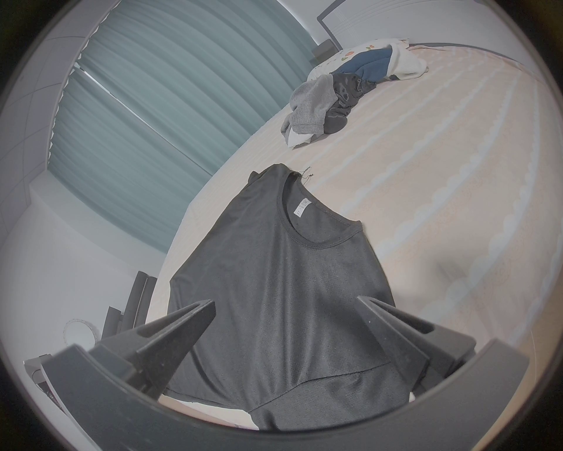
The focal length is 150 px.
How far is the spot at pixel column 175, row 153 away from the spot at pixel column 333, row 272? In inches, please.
70.4 in.
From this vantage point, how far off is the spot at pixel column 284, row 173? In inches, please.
12.3 in.
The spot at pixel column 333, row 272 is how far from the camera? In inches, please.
6.2 in.
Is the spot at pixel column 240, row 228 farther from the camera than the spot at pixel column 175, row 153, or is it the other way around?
The spot at pixel column 175, row 153.
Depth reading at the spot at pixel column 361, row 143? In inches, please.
9.2 in.
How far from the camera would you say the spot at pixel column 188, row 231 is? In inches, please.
29.4 in.
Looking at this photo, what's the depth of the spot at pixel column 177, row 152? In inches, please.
50.2 in.
